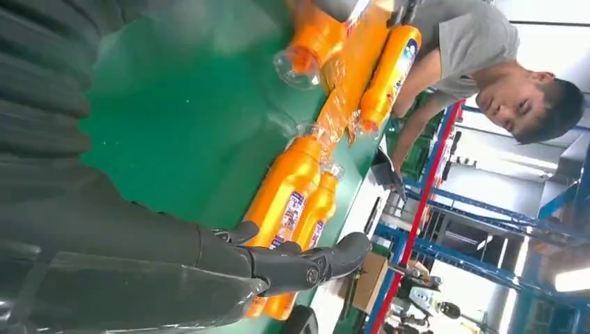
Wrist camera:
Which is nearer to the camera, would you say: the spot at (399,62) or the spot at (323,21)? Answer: the spot at (323,21)
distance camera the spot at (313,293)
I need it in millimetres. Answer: 832 millimeters
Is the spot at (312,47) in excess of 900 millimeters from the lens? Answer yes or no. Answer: no
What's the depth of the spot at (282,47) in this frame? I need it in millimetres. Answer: 396 millimeters
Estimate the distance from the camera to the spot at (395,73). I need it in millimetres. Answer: 681 millimeters
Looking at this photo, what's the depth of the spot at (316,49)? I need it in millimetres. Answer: 390 millimeters
